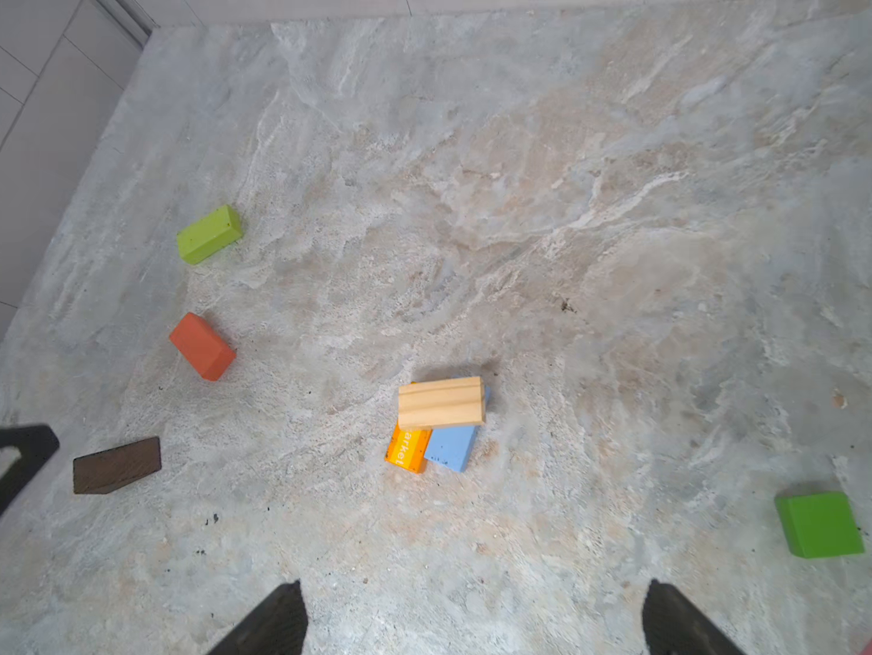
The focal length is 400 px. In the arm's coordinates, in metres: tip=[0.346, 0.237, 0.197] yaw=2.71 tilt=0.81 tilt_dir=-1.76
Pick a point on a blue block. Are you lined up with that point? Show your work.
Blue block: pixel (452, 446)
Spot straight below the gripper: (535, 548)
Offset right in the picture ≈ -0.052 m
Offset up in the picture ≈ 0.063 m
Picture right, in the arm's axes = (cos(yaw), sin(yaw)) = (cos(2.71), sin(2.71)) = (-0.908, 0.418)
Picture up, in the arm's axes = (-sin(yaw), cos(yaw)) = (-0.418, -0.908)
Move = offset right × picture right + offset up × picture up = -0.052 × (-0.908, 0.418) + 0.063 × (-0.418, -0.908) = (0.021, -0.079) m
Goal = tip + move = (0.346, 0.237) + (0.021, -0.079) = (0.367, 0.158) m
Length of the move = √(0.021² + (-0.079)²) = 0.082 m
Lined up (within 0.02 m)? 0.082 ≥ 0.02, so no
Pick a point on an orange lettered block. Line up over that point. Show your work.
Orange lettered block: pixel (406, 454)
Spot straight below the gripper: (535, 548)
Offset right in the picture ≈ -0.087 m
Offset up in the picture ≈ 0.059 m
Picture right, in the arm's axes = (cos(yaw), sin(yaw)) = (cos(2.71), sin(2.71)) = (-0.908, 0.418)
Picture up, in the arm's axes = (-sin(yaw), cos(yaw)) = (-0.418, -0.908)
Move = offset right × picture right + offset up × picture up = -0.087 × (-0.908, 0.418) + 0.059 × (-0.418, -0.908) = (0.054, -0.090) m
Goal = tip + move = (0.346, 0.237) + (0.054, -0.090) = (0.400, 0.147) m
Length of the move = √(0.054² + (-0.090)²) = 0.105 m
Already lined up (within 0.02 m)? 0.105 ≥ 0.02, so no
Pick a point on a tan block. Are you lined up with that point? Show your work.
Tan block: pixel (442, 402)
Spot straight below the gripper: (535, 548)
Offset right in the picture ≈ -0.055 m
Offset up in the picture ≈ 0.088 m
Picture right, in the arm's axes = (cos(yaw), sin(yaw)) = (cos(2.71), sin(2.71)) = (-0.908, 0.418)
Picture up, in the arm's axes = (-sin(yaw), cos(yaw)) = (-0.418, -0.908)
Move = offset right × picture right + offset up × picture up = -0.055 × (-0.908, 0.418) + 0.088 × (-0.418, -0.908) = (0.013, -0.103) m
Goal = tip + move = (0.346, 0.237) + (0.013, -0.103) = (0.359, 0.134) m
Length of the move = √(0.013² + (-0.103)²) = 0.104 m
Lined up (within 0.02 m)? 0.104 ≥ 0.02, so no
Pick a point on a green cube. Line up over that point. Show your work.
Green cube: pixel (818, 525)
Spot straight below the gripper: (535, 548)
Offset right in the picture ≈ 0.159 m
Offset up in the picture ≈ 0.014 m
Picture right, in the arm's axes = (cos(yaw), sin(yaw)) = (cos(2.71), sin(2.71)) = (-0.908, 0.418)
Picture up, in the arm's axes = (-sin(yaw), cos(yaw)) = (-0.418, -0.908)
Move = offset right × picture right + offset up × picture up = 0.159 × (-0.908, 0.418) + 0.014 × (-0.418, -0.908) = (-0.150, 0.054) m
Goal = tip + move = (0.346, 0.237) + (-0.150, 0.054) = (0.196, 0.291) m
Length of the move = √((-0.150)² + 0.054²) = 0.159 m
Already lined up (within 0.02 m)? 0.159 ≥ 0.02, so no
